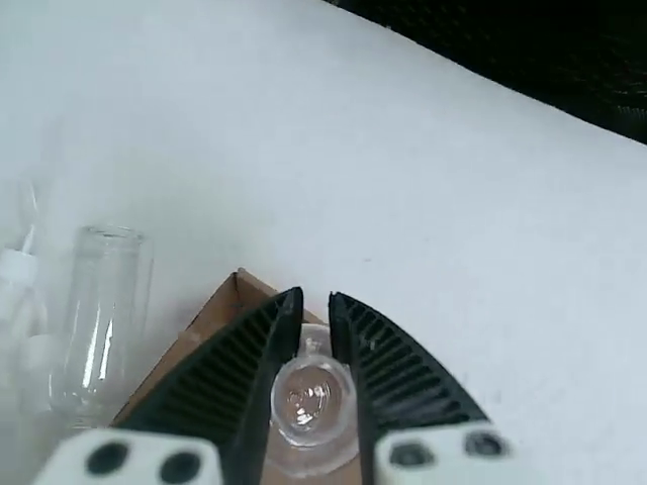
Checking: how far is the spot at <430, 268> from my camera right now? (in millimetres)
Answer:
311 mm.
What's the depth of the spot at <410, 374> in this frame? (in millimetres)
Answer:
98 mm.
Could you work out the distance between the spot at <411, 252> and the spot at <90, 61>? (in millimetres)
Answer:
298 mm.
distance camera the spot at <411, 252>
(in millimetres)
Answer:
315 mm.
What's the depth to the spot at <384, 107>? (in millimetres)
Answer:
380 mm.
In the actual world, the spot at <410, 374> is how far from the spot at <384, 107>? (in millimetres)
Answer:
317 mm.
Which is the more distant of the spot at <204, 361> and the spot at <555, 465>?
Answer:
The spot at <555, 465>.
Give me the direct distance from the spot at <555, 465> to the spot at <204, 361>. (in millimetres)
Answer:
245 mm.
